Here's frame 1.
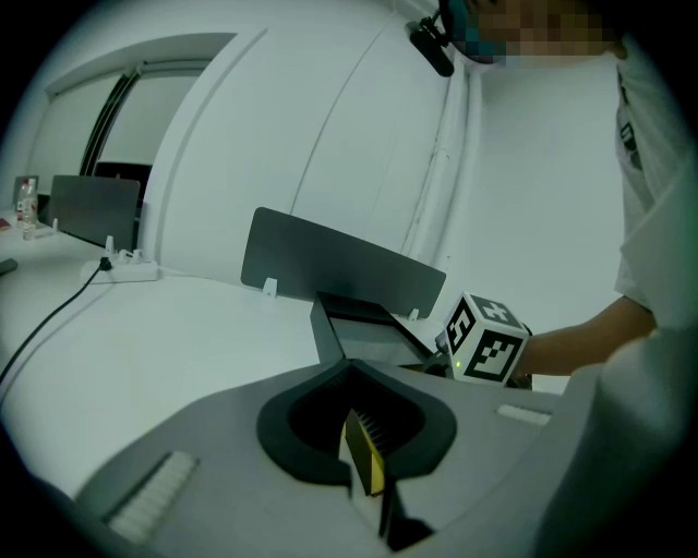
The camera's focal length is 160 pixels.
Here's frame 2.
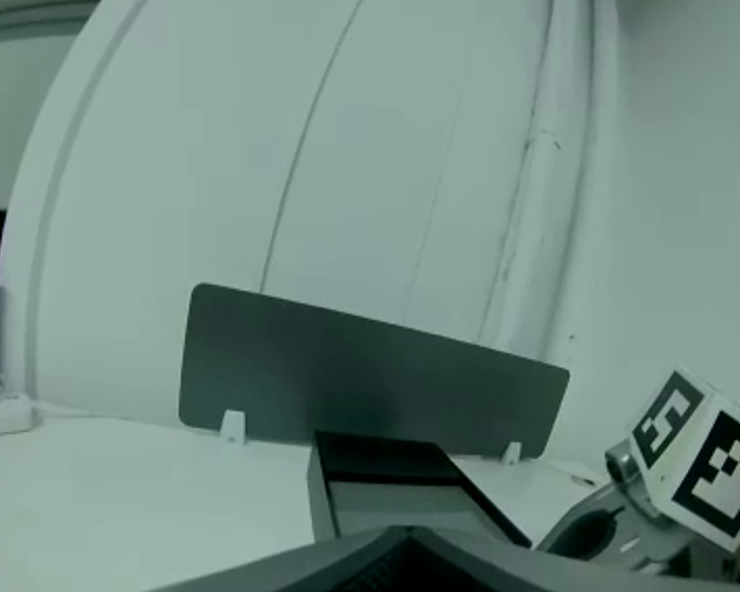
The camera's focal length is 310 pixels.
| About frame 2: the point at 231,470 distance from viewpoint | 393 mm. |
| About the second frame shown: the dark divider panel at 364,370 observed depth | 535 mm. |
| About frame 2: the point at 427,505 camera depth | 305 mm. |
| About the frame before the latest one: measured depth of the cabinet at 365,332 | 339 mm. |
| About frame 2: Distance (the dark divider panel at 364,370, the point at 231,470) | 269 mm. |
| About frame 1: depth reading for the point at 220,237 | 479 mm. |
